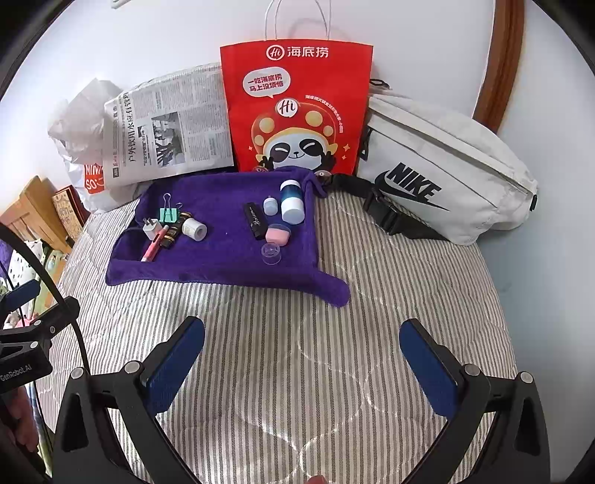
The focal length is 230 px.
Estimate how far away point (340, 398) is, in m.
0.22
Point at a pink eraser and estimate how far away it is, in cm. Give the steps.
Pixel: (277, 236)
Opposite edges: (266, 233), (288, 240)
Size in the image = √((288 − 266)² + (240 − 233)²) = 23 px
True size ≈ 3.4 cm
Depth = focal length × true size ÷ size in the image = 230 × 3.4 ÷ 23 = 34.0 cm
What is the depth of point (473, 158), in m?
0.24
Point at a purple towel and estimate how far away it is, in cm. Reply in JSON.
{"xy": [228, 256], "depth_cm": 32.8}
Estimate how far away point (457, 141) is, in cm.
24.7
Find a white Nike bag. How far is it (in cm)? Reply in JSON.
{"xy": [441, 165], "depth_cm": 28.5}
